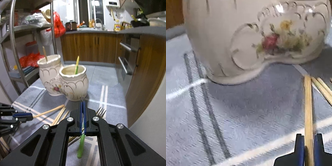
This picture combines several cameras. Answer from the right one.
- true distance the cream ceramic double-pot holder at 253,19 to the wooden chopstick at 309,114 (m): 0.103
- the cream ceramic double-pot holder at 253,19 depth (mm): 175
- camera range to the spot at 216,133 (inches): 6.9
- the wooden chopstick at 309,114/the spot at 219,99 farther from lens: spot at 219,99
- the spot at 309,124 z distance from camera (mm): 163
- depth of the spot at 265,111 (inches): 7.4
